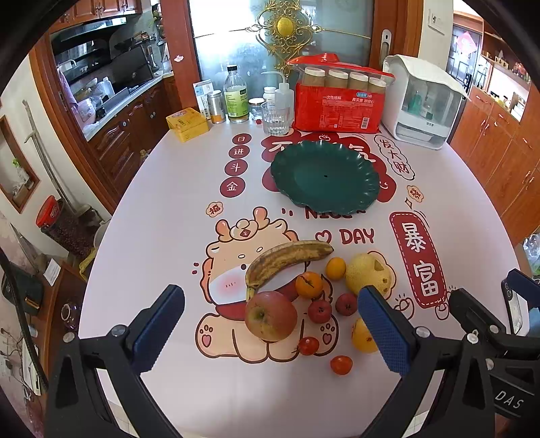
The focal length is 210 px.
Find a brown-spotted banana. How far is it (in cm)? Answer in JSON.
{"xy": [287, 259], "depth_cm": 30.3}
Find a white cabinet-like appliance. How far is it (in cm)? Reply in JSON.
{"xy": [422, 101], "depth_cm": 42.5}
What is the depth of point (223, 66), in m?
0.55
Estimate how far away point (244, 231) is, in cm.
36.8
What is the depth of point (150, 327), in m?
0.07
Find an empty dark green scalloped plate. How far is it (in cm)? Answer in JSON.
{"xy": [326, 177], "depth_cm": 43.3}
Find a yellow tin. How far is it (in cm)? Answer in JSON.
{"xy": [186, 124], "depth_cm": 55.1}
